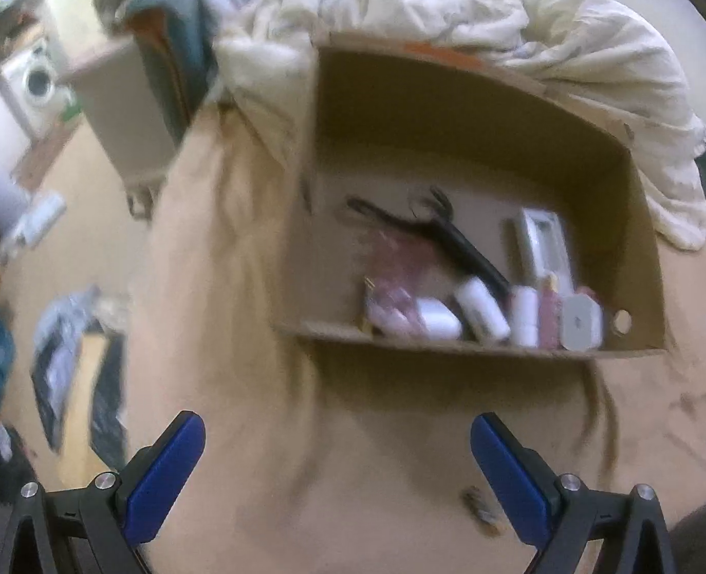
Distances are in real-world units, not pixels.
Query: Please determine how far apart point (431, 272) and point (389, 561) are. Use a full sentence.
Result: Taking depth into account, point (431, 272) and point (389, 561) are 21.3 cm apart.
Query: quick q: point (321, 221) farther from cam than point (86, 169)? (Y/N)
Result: N
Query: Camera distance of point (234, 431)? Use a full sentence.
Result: Point (234, 431) is at a depth of 18.4 cm.
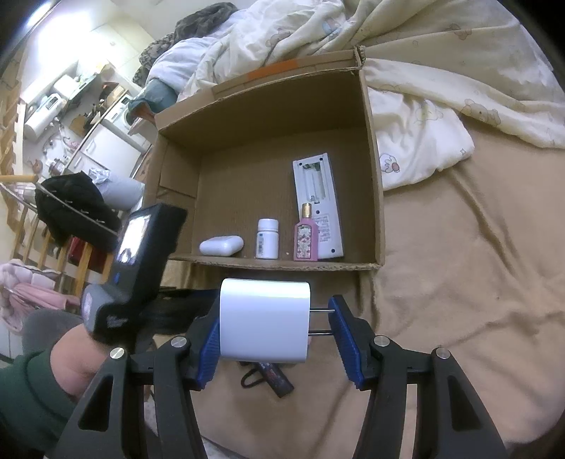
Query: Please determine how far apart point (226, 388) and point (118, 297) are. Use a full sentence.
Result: Taking depth into account, point (226, 388) and point (118, 297) are 18.4 cm apart.
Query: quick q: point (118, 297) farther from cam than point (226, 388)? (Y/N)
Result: N
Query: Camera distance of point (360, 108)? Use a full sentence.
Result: Point (360, 108) is at a depth of 19.9 cm.
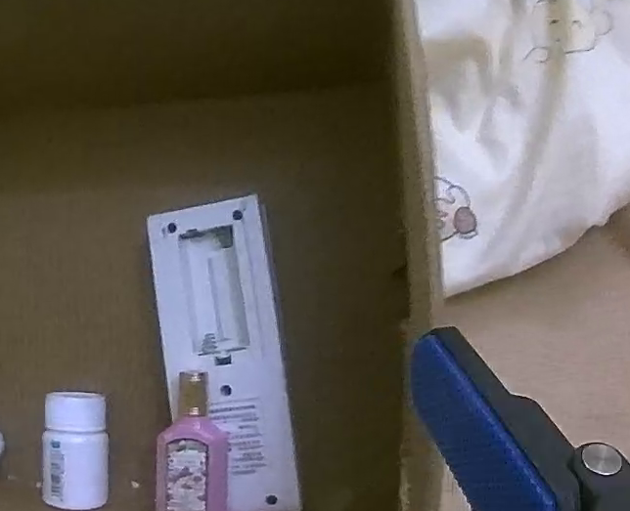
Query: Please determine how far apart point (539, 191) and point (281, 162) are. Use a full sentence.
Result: Taking depth into account, point (539, 191) and point (281, 162) are 10.7 cm apart.
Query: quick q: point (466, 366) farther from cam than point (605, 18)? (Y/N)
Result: N
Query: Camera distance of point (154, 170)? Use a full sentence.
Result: Point (154, 170) is at a depth of 24.9 cm.
